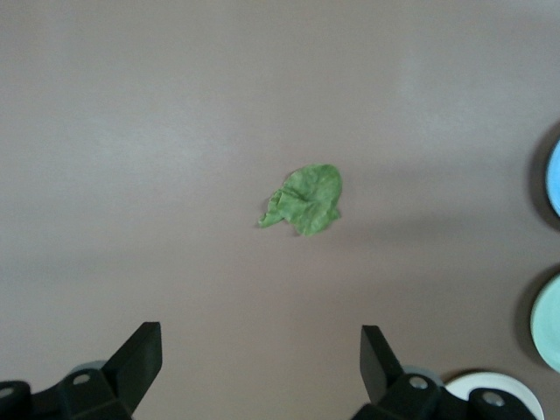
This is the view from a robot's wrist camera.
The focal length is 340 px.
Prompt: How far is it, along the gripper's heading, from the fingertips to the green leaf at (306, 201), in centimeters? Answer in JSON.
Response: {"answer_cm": 35.6}

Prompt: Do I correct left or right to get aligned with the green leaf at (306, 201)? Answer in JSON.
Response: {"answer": "right"}

